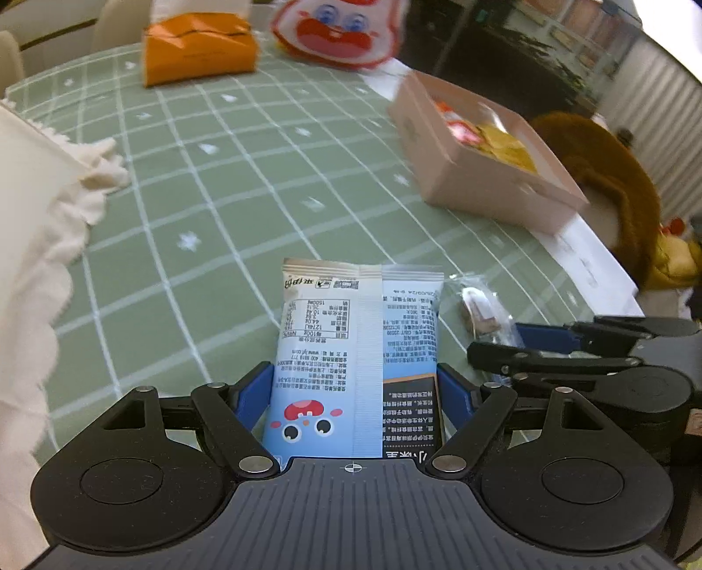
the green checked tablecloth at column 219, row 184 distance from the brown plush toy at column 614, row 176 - 0.82 metres
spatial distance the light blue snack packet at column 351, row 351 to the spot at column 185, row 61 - 0.40 metres
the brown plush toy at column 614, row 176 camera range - 0.56 metres
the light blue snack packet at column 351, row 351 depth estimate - 0.14 metres
